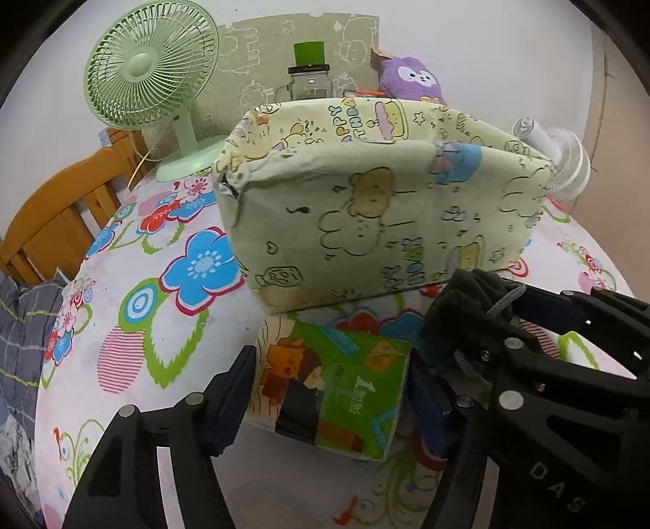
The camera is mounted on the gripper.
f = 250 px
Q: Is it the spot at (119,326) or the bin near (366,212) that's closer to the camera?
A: the bin near (366,212)
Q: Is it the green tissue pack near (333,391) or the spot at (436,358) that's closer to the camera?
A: the green tissue pack near (333,391)
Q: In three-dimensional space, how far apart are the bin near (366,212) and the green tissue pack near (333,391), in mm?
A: 75 millimeters
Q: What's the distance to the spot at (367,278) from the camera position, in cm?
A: 13.4 centimeters
